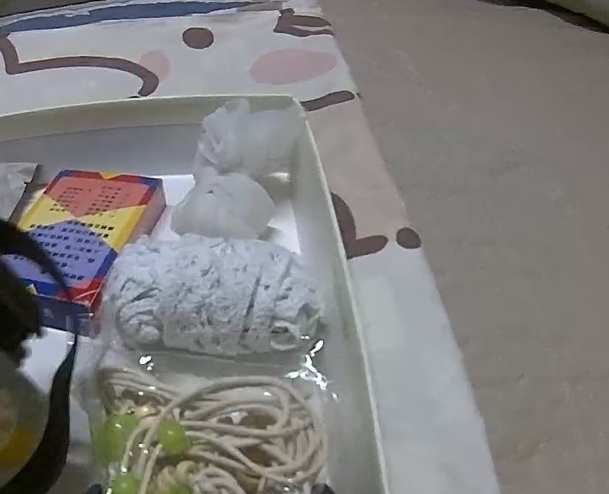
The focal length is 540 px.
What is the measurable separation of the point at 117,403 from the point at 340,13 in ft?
1.598

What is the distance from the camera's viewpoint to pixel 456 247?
293 millimetres

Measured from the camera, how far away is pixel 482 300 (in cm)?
26.7

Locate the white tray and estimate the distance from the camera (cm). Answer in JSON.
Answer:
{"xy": [331, 239], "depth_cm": 20.5}

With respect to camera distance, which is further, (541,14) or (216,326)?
(541,14)

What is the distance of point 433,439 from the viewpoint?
0.584 feet

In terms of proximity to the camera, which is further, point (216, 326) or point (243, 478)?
point (216, 326)

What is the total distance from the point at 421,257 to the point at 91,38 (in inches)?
13.02

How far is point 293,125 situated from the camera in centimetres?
26.4

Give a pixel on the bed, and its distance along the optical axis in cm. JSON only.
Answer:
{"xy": [564, 224], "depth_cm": 32.0}

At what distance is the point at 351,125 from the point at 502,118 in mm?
161

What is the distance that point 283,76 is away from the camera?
1.213 feet

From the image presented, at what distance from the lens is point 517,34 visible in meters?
0.555

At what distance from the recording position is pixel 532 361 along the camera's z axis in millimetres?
242

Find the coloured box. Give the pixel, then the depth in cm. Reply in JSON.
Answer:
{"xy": [83, 224], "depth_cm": 23.2}

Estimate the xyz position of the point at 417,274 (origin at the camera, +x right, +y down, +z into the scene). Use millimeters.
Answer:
(50, 11, 237)

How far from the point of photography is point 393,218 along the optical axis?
26.2cm

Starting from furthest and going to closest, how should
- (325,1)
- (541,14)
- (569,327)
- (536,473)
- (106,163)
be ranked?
(541,14)
(325,1)
(106,163)
(569,327)
(536,473)

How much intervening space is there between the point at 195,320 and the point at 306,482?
0.077 meters

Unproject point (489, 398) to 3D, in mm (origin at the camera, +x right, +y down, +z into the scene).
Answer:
(85, 64, 226)
